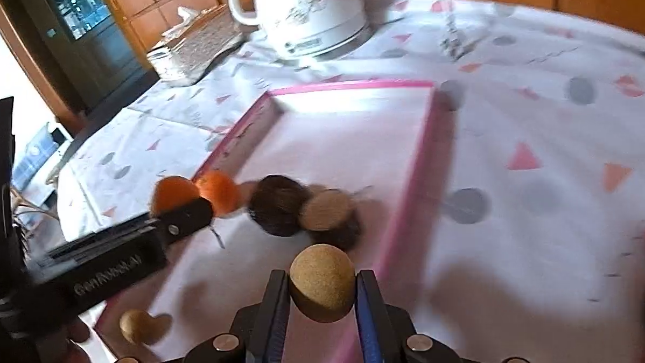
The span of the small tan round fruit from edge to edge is 2 centimetres.
